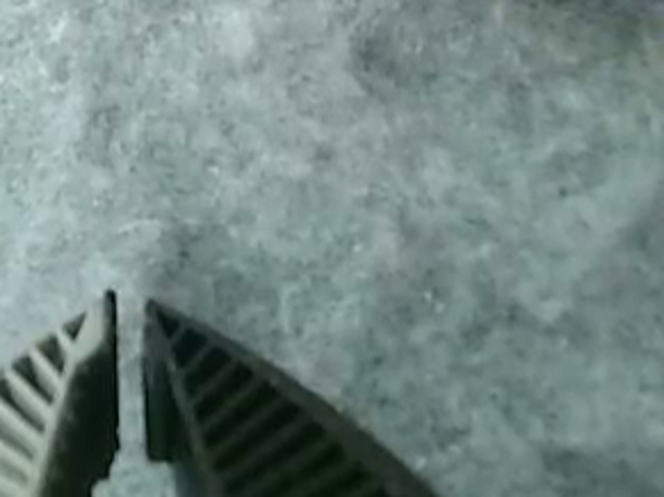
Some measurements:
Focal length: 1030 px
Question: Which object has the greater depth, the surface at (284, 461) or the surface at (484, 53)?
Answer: Farther: the surface at (484, 53)

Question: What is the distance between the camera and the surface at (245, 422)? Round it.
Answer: The surface at (245, 422) sits about 11 cm away.

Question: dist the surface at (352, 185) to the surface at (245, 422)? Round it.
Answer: Close to 6 cm.

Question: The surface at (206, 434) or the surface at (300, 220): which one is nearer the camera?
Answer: The surface at (206, 434) is closer to the camera.

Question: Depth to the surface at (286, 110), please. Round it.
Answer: Depth: 16 cm.

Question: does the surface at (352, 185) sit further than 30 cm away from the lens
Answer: no

